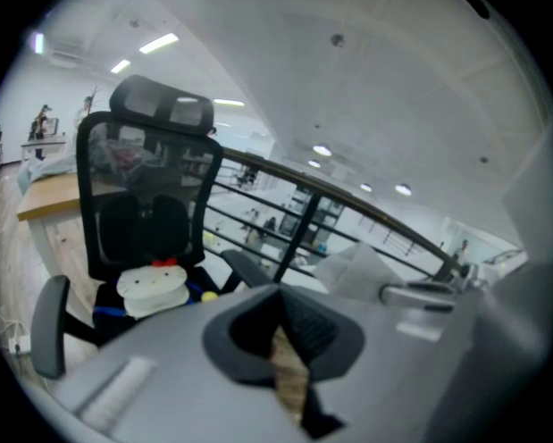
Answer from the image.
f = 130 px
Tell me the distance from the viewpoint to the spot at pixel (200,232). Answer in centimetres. 50.8 cm
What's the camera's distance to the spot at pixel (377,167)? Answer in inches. 172.9 in
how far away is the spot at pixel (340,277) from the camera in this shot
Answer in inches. 6.1 in
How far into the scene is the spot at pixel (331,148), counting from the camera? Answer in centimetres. 456.5 cm
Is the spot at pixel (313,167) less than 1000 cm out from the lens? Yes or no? yes
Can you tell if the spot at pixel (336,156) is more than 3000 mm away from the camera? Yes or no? yes
